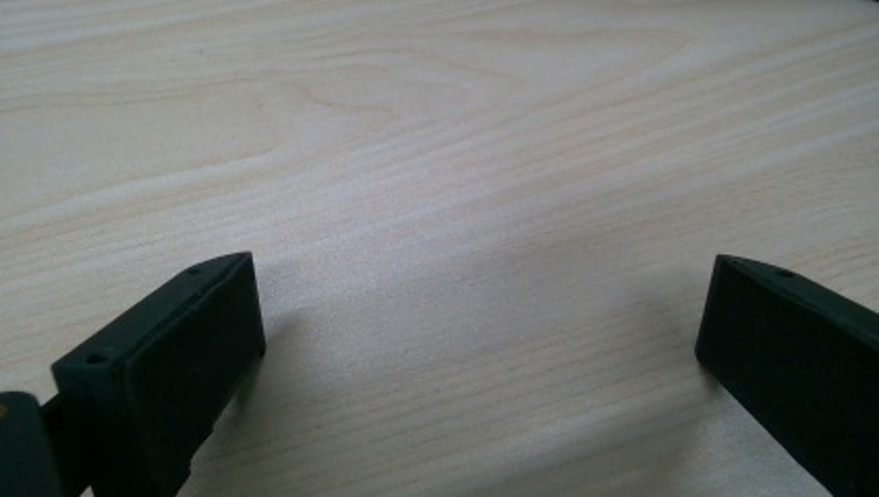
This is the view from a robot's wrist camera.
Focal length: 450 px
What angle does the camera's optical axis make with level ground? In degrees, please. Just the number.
65

